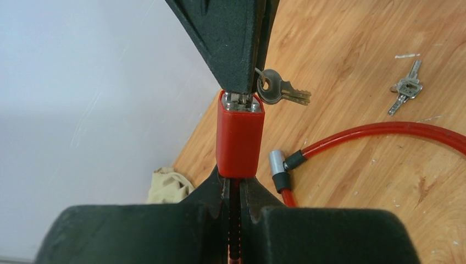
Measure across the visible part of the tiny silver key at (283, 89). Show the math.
True size: about 1.2 cm
Opposite edges: (275, 103), (289, 81)
Size in pixels = sqrt((289 - 275)^2 + (103 - 81)^2) = 26 px
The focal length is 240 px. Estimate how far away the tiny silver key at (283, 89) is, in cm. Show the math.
Depth = focal length * true size / size in pixels = 240 * 1.2 / 26 = 11.1 cm
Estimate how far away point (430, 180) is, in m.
0.21
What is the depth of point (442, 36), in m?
0.26
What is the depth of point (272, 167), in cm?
33.0
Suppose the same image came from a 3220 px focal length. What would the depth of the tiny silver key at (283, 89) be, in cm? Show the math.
Depth = focal length * true size / size in pixels = 3220 * 1.2 / 26 = 148.6 cm
